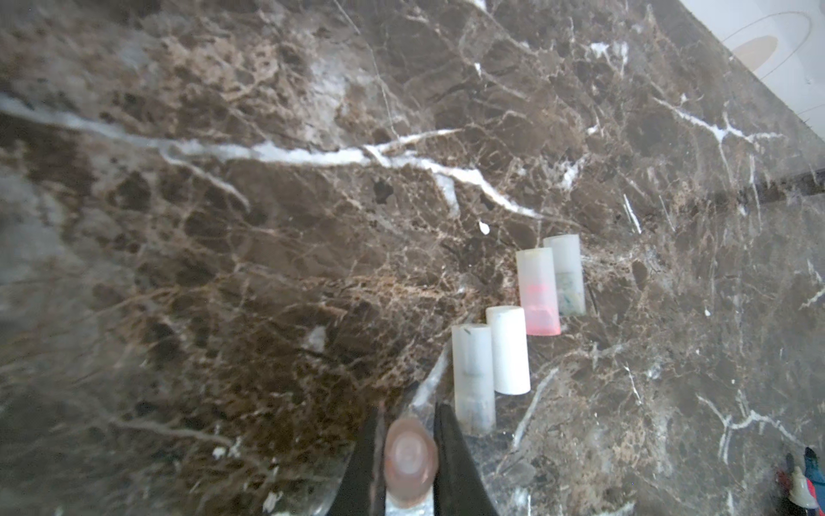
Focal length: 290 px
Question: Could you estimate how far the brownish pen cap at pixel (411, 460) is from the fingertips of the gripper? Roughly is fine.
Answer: 2 cm

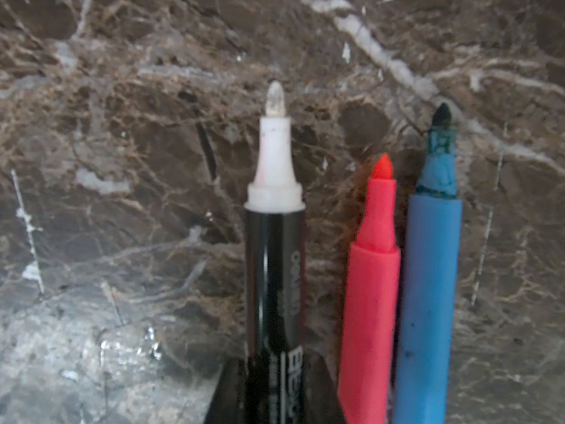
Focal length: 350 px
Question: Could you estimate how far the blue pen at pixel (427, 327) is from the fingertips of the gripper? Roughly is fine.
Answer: 5 cm

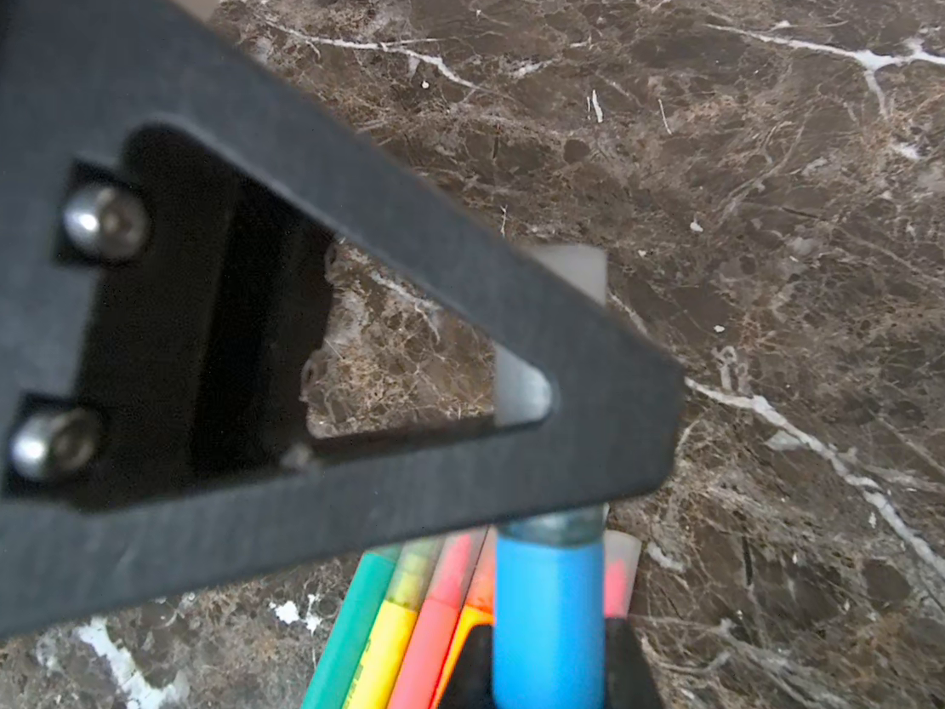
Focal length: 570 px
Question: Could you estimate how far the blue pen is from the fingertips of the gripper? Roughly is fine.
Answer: 2 cm

